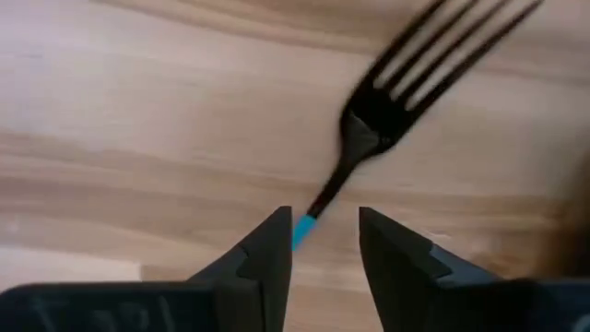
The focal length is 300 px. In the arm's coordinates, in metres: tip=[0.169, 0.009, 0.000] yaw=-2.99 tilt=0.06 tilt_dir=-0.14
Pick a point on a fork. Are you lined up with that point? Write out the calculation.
Fork: at (380, 116)
Going straight down, the gripper lands at: (328, 199)
Error right in the picture ≈ 0.018 m
Error up in the picture ≈ 0.034 m
Picture right, in the arm's axes = (cos(yaw), sin(yaw)) = (cos(-2.99), sin(-2.99)) = (-0.989, -0.151)
Picture up, in the arm's axes = (-sin(yaw), cos(yaw)) = (0.151, -0.989)
Move = error right × picture right + error up × picture up = 0.018 × (-0.989, -0.151) + 0.034 × (0.151, -0.989) = (-0.013, -0.036) m
Target = tip + move = (0.169, 0.009) + (-0.013, -0.036) = (0.156, -0.027) m
Length of the move = √((-0.013)² + (-0.036)²) = 0.038 m
Lined up (within 0.02 m)? 0.038 ≥ 0.02, so no
